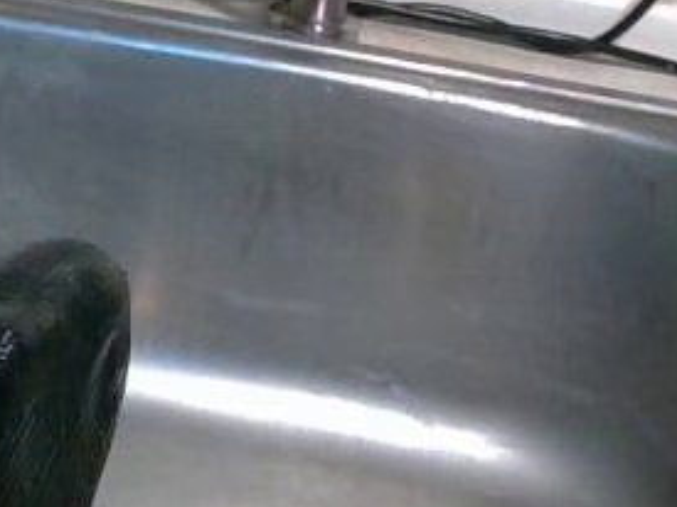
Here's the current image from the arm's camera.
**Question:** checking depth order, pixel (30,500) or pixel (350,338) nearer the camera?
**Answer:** pixel (30,500)

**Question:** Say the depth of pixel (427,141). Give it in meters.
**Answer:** 0.453

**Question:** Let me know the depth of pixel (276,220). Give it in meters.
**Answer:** 0.469

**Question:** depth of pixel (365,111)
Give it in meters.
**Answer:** 0.449

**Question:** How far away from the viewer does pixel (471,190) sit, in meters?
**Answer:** 0.459

